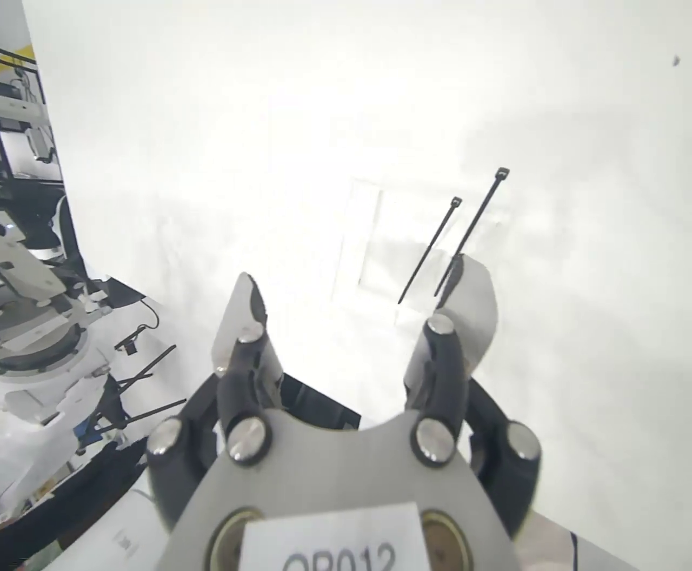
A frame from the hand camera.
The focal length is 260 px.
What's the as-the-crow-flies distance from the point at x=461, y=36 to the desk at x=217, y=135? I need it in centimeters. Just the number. 23.8
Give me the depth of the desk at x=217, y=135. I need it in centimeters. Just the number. 25.8
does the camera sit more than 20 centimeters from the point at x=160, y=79 yes
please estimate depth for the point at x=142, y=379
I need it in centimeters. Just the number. 272.5
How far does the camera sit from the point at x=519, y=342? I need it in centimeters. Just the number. 16.9
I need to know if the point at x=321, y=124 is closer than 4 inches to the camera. no
